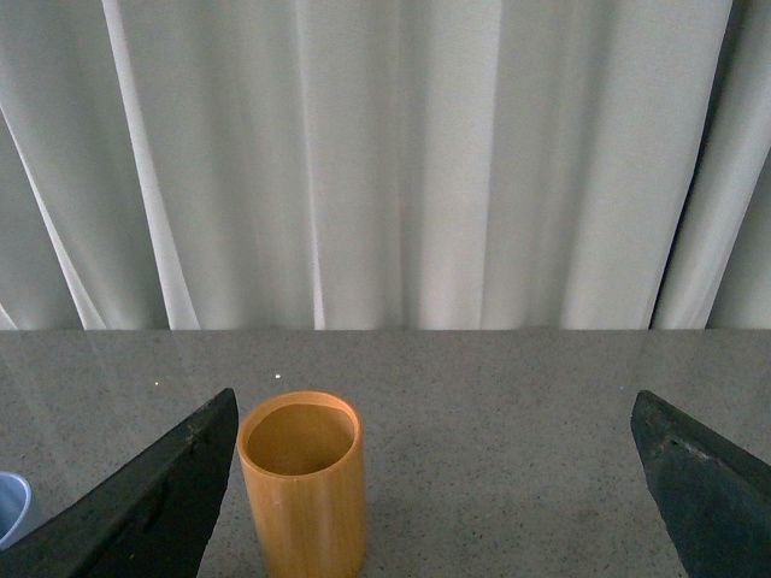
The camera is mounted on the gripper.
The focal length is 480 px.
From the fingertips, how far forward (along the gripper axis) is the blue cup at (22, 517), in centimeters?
10.5 centimeters.
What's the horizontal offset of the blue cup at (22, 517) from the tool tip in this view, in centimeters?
22.9 centimeters to the left.
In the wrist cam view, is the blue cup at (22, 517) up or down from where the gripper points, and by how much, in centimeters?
19.1 centimeters down.
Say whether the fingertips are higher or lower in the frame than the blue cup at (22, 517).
Higher.
